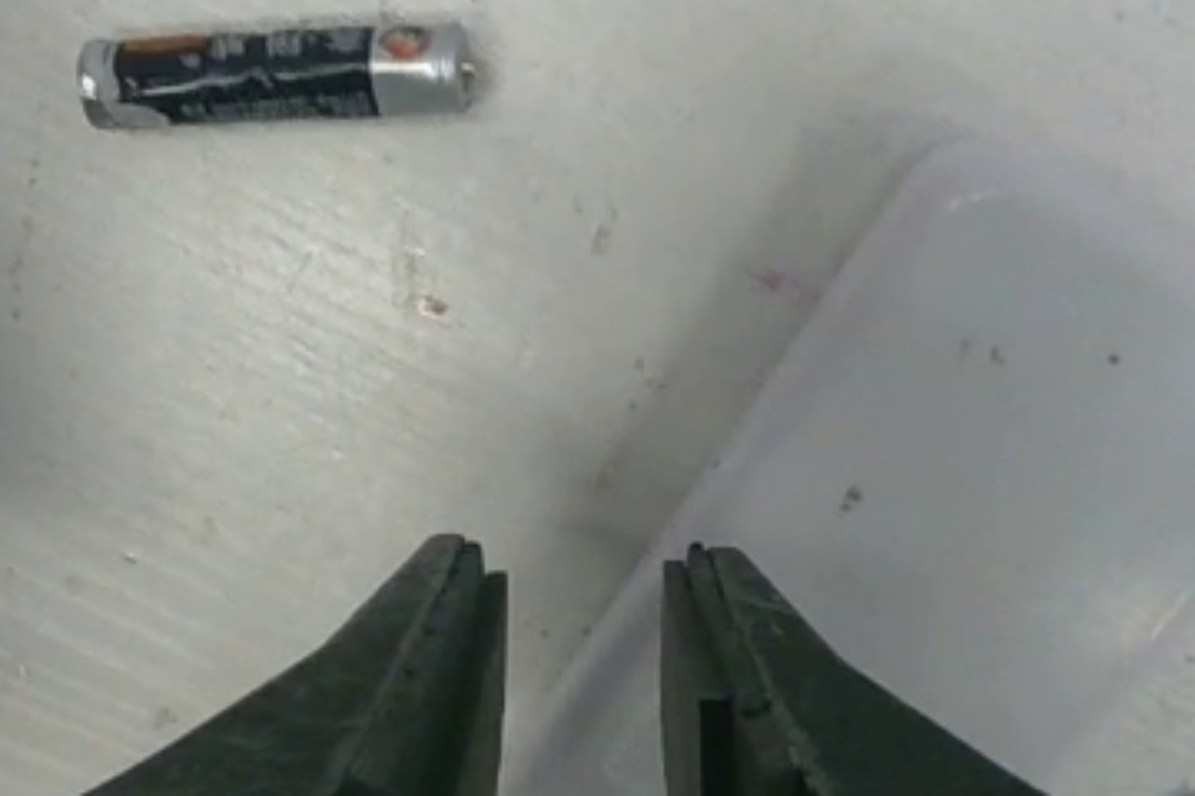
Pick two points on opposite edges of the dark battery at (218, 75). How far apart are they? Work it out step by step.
Real size ≈ 4.5 cm
Edge pixels: (80, 82), (472, 65)
Size in the image = sqrt((472 - 80)^2 + (82 - 65)^2) = 392 px
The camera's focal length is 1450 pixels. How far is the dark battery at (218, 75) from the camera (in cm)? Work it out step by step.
Distance = focal length * real size / size in the image = 1450 * 4.5 / 392 = 16.6 cm
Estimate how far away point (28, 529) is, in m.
0.18
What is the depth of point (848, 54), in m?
0.16
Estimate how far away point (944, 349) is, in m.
0.15
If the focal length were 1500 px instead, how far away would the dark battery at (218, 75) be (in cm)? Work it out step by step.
Distance = focal length * real size / size in the image = 1500 * 4.5 / 392 = 17.2 cm
